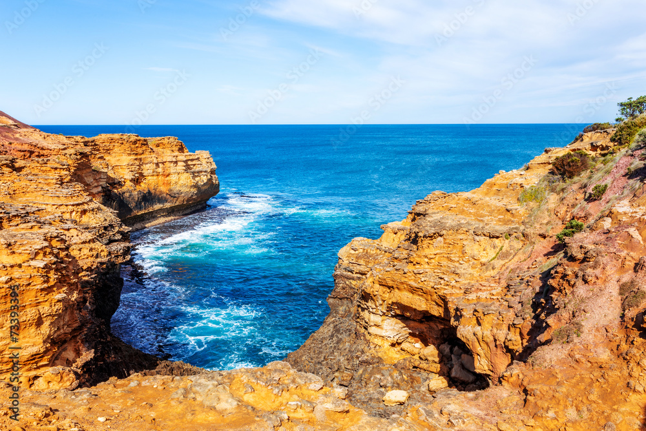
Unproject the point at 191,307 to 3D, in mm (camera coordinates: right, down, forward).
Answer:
(-10831, 7558, 32125)

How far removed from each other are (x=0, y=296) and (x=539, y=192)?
26352 millimetres

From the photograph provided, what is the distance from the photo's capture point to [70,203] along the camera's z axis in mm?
21734

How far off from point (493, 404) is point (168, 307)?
26.7 meters

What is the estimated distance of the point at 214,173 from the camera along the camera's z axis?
198ft

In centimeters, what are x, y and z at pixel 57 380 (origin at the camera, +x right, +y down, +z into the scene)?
(-923, 573, 1357)

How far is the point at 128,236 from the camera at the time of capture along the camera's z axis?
25422mm

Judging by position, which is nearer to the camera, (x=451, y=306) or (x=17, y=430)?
(x=17, y=430)

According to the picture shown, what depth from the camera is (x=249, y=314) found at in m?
31.0

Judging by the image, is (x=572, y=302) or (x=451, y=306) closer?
(x=572, y=302)

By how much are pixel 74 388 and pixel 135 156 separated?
4251 cm

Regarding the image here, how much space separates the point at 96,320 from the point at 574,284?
20112 millimetres

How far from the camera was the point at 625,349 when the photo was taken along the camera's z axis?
441 inches

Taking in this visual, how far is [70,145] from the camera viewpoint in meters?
33.3

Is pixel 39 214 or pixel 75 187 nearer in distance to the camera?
pixel 39 214

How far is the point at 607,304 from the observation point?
1257 centimetres

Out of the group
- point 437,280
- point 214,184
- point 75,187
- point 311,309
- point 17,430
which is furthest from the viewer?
point 214,184

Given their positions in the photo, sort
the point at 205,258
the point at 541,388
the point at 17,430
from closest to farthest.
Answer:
the point at 17,430, the point at 541,388, the point at 205,258

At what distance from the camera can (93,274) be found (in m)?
19.1

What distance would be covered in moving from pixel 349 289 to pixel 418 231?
575cm

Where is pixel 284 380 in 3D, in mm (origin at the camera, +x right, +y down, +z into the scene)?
(-1372, 5905, 13922)

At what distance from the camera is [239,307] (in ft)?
105

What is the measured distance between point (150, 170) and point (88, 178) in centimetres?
1704
